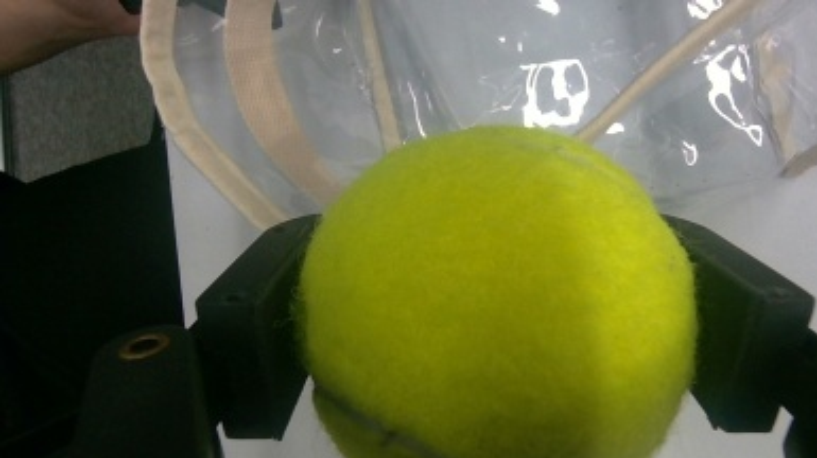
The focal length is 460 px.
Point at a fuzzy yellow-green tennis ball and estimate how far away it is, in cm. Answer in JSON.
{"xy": [497, 278], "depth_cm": 6.6}
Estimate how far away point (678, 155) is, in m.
0.29
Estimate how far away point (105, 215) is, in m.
0.44
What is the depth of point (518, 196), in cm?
7.2
